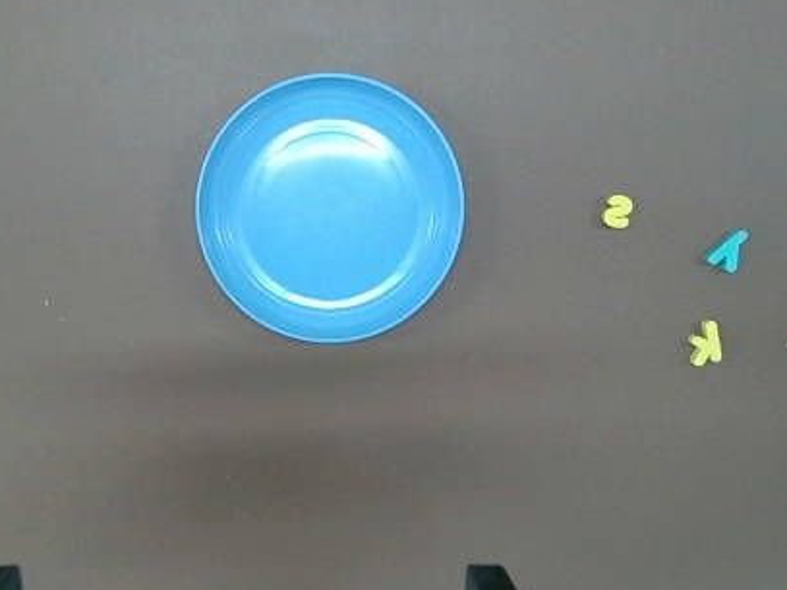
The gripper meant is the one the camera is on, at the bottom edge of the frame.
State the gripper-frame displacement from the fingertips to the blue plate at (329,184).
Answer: Right 3.6 centimeters / up 11.2 centimeters / forward 41.5 centimeters
